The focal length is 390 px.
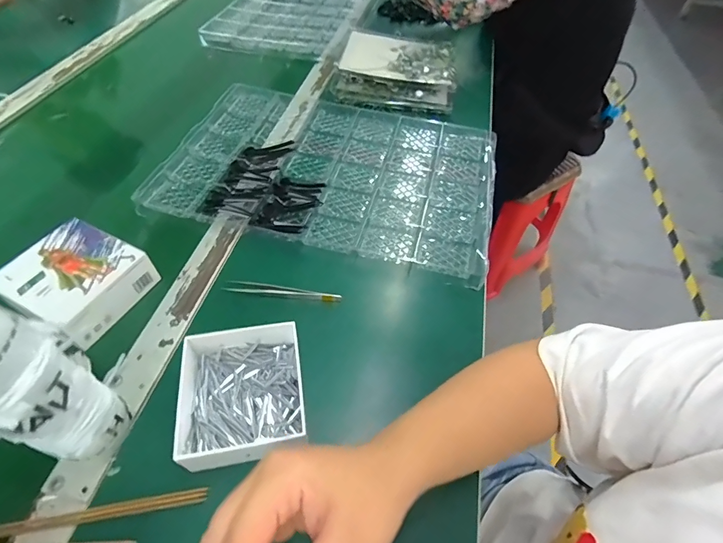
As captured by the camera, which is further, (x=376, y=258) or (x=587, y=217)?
(x=587, y=217)

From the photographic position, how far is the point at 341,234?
482mm

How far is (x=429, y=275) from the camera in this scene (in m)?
0.449

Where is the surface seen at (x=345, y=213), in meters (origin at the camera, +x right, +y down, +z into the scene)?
(-0.021, -0.076, 0.506)

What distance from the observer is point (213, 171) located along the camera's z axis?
54.2 centimetres

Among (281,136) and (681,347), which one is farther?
(281,136)

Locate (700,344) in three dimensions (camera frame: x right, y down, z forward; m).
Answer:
(0.204, 0.044, 0.234)

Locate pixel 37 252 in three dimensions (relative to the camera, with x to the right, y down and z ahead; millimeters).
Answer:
(-330, -19, 395)

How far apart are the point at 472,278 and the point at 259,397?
0.851 feet

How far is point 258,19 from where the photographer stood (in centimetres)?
84.6

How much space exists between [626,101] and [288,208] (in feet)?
6.920

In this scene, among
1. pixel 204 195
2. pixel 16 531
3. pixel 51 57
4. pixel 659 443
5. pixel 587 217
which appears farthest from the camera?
pixel 587 217

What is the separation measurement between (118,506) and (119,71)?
1068 mm

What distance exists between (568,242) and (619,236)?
0.738 ft

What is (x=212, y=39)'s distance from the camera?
2.570 feet

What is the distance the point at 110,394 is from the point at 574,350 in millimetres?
371

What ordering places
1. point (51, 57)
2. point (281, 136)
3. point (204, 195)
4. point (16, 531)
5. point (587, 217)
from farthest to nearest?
point (587, 217) → point (51, 57) → point (281, 136) → point (204, 195) → point (16, 531)

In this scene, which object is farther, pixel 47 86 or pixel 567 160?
pixel 567 160

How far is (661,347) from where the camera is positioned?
0.253 meters

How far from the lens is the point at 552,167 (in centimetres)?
99.6

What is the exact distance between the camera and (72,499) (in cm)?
30.0

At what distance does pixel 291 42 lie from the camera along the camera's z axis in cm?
77.9

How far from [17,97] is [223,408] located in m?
0.658
